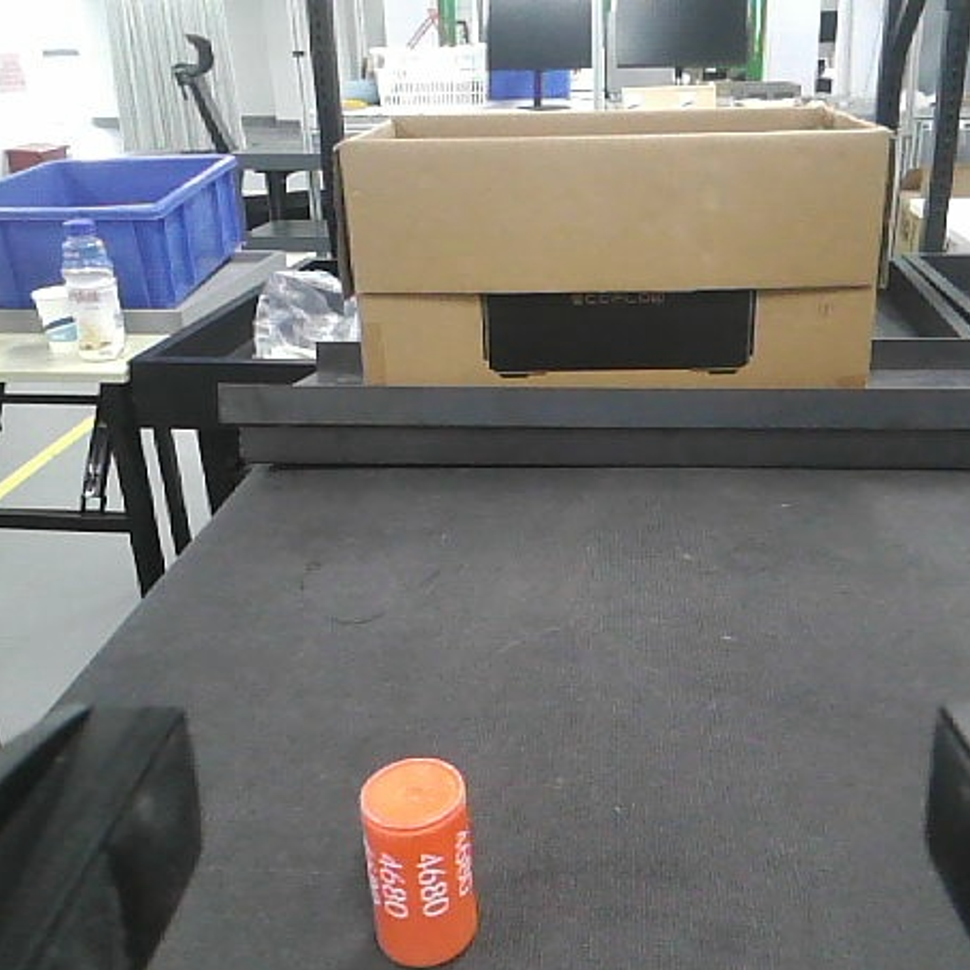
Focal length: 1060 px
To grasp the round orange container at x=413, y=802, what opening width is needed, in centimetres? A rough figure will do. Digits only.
4
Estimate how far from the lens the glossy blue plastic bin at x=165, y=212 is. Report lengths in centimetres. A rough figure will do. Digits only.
156
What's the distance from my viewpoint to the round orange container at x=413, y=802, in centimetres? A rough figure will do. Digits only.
46
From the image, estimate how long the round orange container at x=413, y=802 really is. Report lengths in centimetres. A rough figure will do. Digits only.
9
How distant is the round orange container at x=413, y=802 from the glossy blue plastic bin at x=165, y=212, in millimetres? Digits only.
1321
